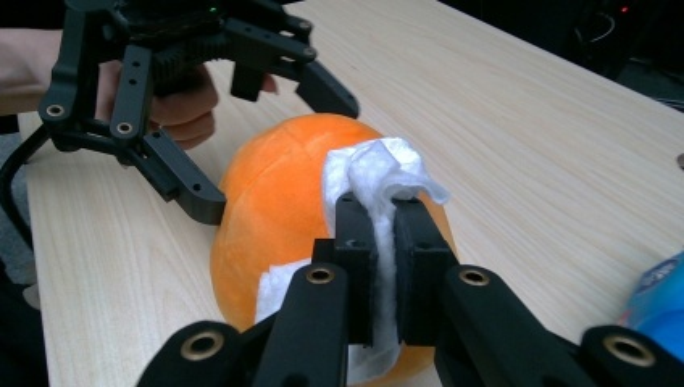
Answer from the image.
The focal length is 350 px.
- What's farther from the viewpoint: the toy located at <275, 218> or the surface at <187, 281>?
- The surface at <187, 281>
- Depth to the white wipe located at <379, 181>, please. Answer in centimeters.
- 8.9 centimeters
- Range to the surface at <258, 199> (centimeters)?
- 11.1 centimeters
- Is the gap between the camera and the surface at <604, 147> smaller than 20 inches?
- Yes
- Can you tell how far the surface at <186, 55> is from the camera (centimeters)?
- 18.1 centimeters
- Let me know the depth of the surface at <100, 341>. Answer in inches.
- 8.1 inches
